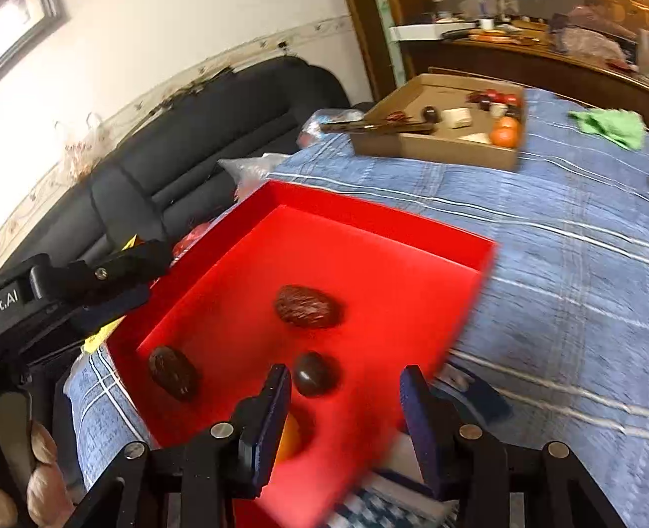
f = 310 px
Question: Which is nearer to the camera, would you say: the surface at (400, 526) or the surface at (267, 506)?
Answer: surface at (400, 526)

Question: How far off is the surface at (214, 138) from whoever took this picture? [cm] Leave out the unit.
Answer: 98.2

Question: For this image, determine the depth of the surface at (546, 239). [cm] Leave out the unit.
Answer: 20.6

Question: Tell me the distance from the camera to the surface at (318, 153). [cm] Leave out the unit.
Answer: 39.6

